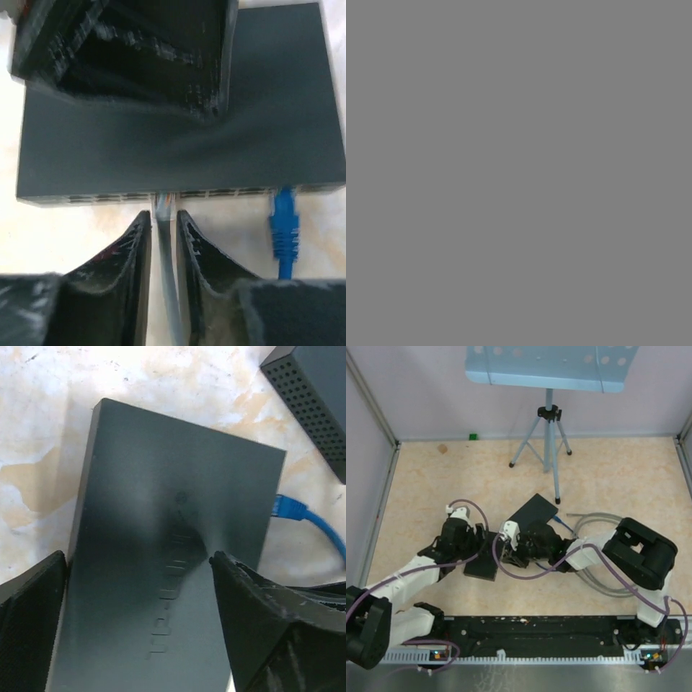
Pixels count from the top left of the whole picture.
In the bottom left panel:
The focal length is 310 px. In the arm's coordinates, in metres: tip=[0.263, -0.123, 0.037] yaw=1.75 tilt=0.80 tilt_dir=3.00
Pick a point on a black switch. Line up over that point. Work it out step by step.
Black switch: at (154, 526)
Going straight down, the gripper lands at: (140, 559)
Gap right in the picture ≈ 0.005 m
Gap up in the picture ≈ 0.016 m
Picture right, in the arm's axes = (cos(yaw), sin(yaw)) = (cos(1.75), sin(1.75)) = (-0.178, 0.984)
Picture up, in the arm's axes = (-sin(yaw), cos(yaw)) = (-0.984, -0.178)
Move = gap right × picture right + gap up × picture up = 0.005 × (-0.178, 0.984) + 0.016 × (-0.984, -0.178) = (-0.017, 0.002) m
Target = tip + move = (0.263, -0.123) + (-0.017, 0.002) = (0.246, -0.121) m
Length of the move = √((-0.017)² + 0.002²) = 0.017 m
Lined up before the move (within 0.02 m)? 0.017 < 0.02, so yes
